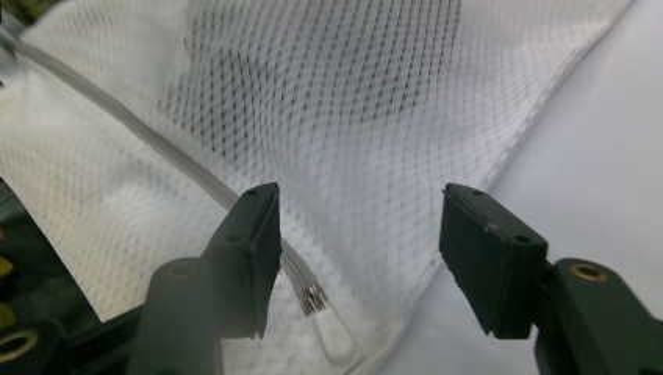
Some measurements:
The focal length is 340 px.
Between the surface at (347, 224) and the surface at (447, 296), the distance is 56 mm.
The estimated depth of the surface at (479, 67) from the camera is 214 mm.
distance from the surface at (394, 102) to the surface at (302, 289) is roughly 120 mm
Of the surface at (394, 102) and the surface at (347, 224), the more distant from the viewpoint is the surface at (394, 102).
